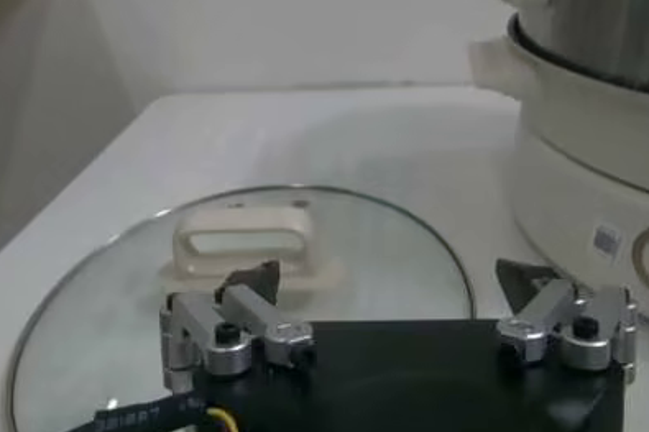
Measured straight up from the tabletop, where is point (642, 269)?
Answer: around 4.4 centimeters
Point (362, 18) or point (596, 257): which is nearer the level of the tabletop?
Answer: point (596, 257)
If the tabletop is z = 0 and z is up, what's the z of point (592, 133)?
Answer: around 11.4 centimeters
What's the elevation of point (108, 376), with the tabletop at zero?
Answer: around 0.0 centimeters
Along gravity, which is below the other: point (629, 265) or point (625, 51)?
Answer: point (629, 265)
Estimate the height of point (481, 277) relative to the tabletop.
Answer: around 0.0 centimeters
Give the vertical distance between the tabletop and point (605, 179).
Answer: around 8.9 centimeters
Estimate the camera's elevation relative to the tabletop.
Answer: around 25.5 centimeters
